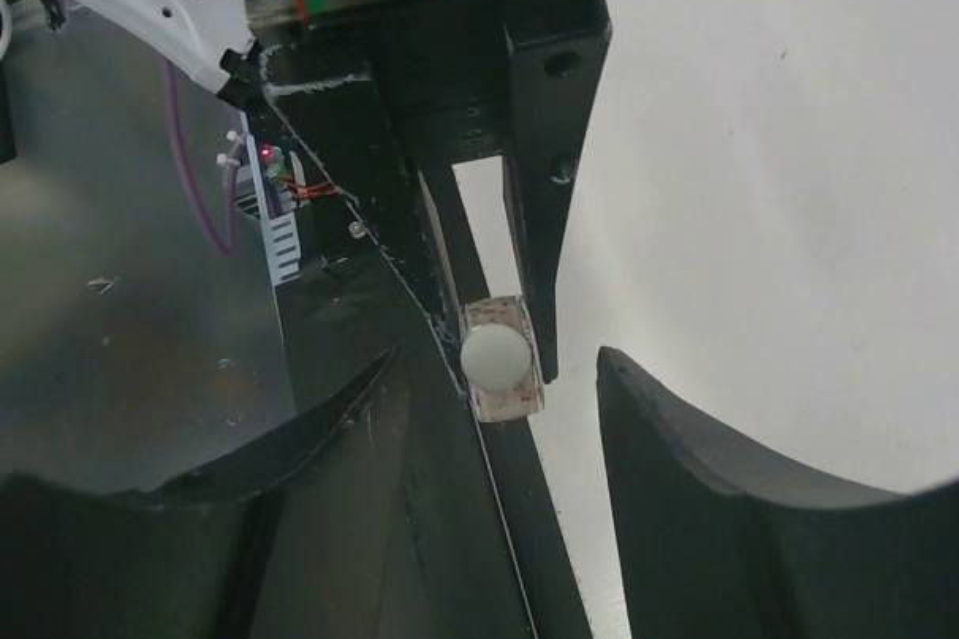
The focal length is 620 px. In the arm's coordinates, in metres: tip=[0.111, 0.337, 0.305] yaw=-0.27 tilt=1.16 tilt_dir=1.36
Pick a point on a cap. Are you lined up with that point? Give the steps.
Cap: pixel (496, 356)
Where the gripper would land if it went straight down: (517, 377)
Error right in the image ≈ -0.006 m
Error up in the image ≈ 0.006 m
Image right, in the arm's axes = (cos(yaw), sin(yaw)) = (cos(-0.27), sin(-0.27)) = (0.964, -0.267)
Image up, in the arm's axes = (-sin(yaw), cos(yaw)) = (0.267, 0.964)
Move = error right * image right + error up * image up = -0.006 * (0.964, -0.267) + 0.006 * (0.267, 0.964) = (-0.004, 0.007) m
Goal = tip + move = (0.111, 0.337) + (-0.004, 0.007) = (0.107, 0.344) m
Distance to move = sqrt((-0.004)^2 + 0.007^2) = 0.008 m
Lined up (within 0.02 m)? 0.008 < 0.02, so yes
